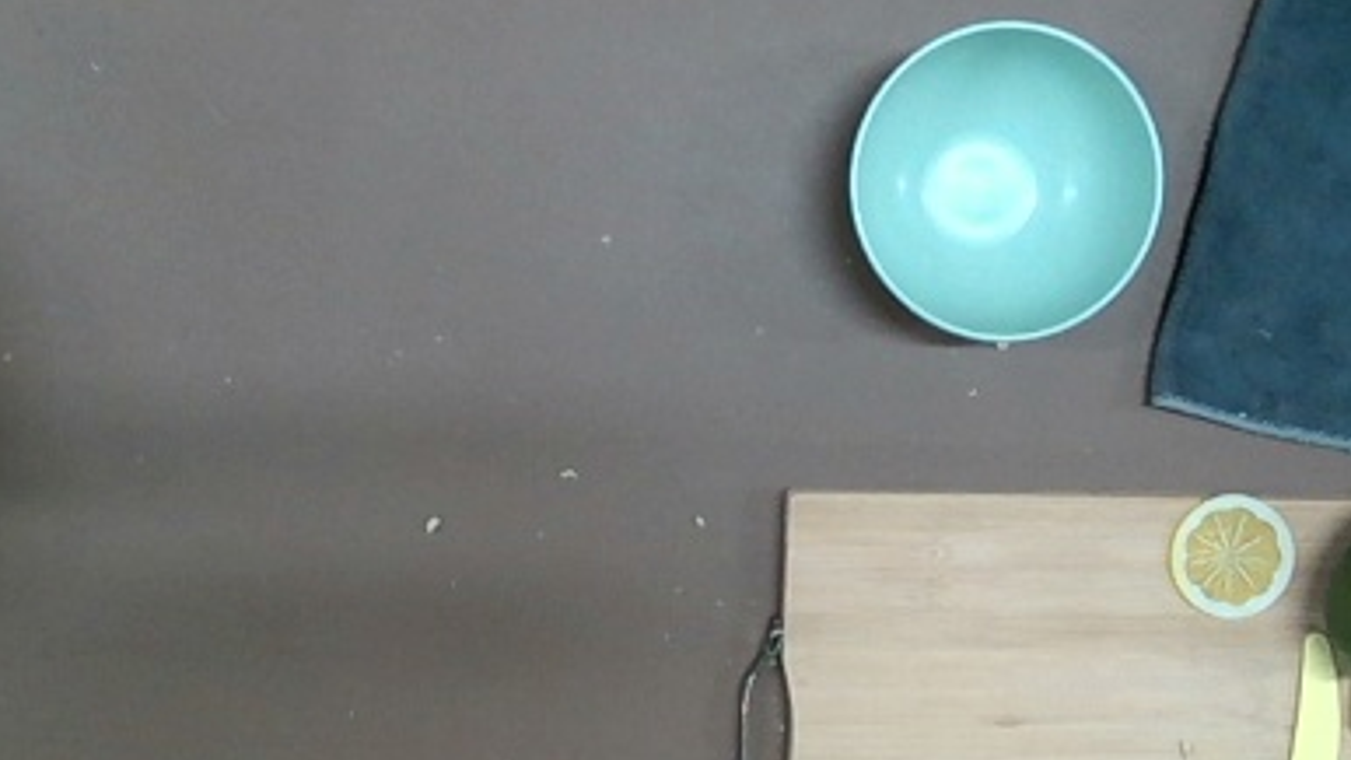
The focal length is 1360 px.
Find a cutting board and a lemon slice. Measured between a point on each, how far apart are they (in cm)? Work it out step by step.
Cutting board: at (1006, 674), depth ≈ 62.9 cm
Lemon slice: at (1230, 558), depth ≈ 62.7 cm
Offset across the image ≈ 11.7 cm
Depth offset = 62.9 − 62.7 = 0.2 cm
Straight-line distance = √(offset across the image² + depth offset²) = √(11.7² + 0.2²) = 11.7 cm
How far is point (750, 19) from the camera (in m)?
0.609
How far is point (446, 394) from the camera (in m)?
0.617
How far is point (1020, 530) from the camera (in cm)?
62.4
